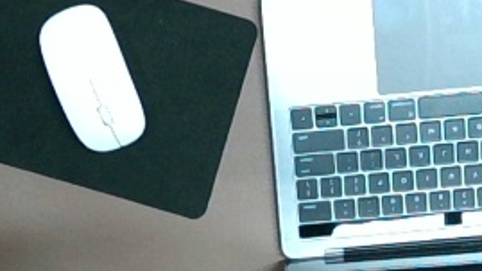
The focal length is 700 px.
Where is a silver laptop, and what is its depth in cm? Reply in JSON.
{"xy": [475, 110], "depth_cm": 53.5}
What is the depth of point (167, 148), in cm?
55.0
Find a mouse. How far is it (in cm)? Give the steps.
Location: (86, 65)
Opposite edges: (64, 9), (118, 148)
Size in pixels = sqrt((118 - 64)**2 + (148 - 9)**2) = 149 px
Actual size ~ 11.2 cm
Depth = focal length * actual size / size in pixels = 700 * 11.2 / 149 = 52.6 cm
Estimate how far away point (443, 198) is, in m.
0.545
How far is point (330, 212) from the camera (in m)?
0.548
